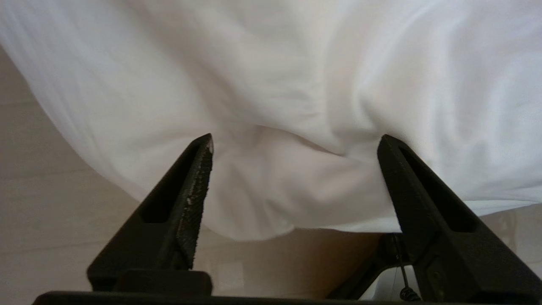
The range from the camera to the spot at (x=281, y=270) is 75.1cm.
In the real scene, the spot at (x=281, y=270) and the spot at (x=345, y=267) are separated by 18.2cm, point to point.
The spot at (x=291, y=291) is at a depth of 76.1cm.
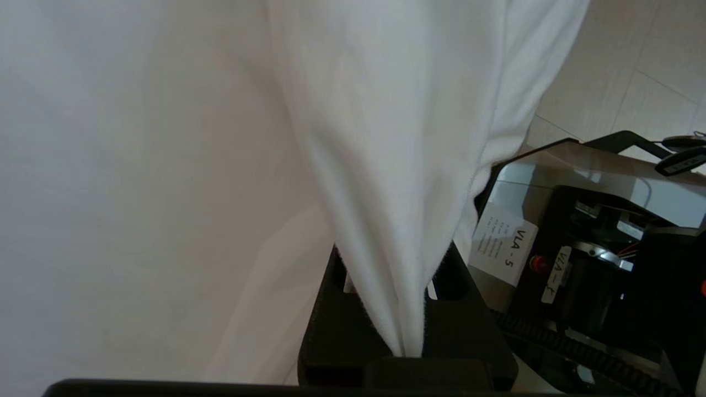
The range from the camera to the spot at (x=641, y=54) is 69.7cm.
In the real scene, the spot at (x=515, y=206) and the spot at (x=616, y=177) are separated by 14.7cm, point to point.
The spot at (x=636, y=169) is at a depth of 51.5cm.
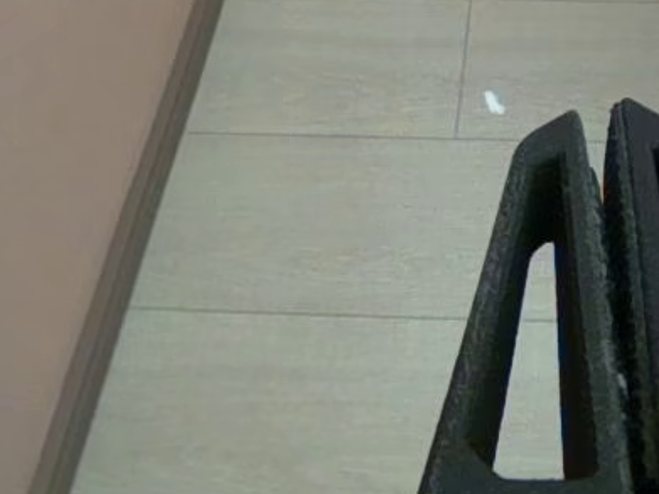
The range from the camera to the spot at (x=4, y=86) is 77.7cm.
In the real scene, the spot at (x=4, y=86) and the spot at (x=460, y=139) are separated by 41.6cm, point to point.
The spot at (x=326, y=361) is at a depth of 90.3cm.
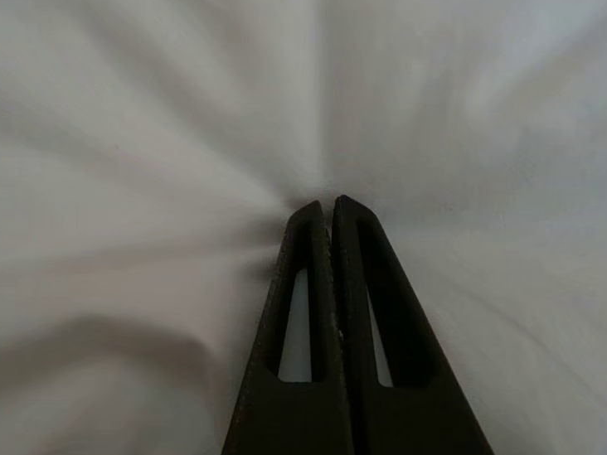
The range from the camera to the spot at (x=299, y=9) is 13.0cm.
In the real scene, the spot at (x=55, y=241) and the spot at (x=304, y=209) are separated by 6.2cm, point to point.
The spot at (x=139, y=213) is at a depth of 13.5cm.
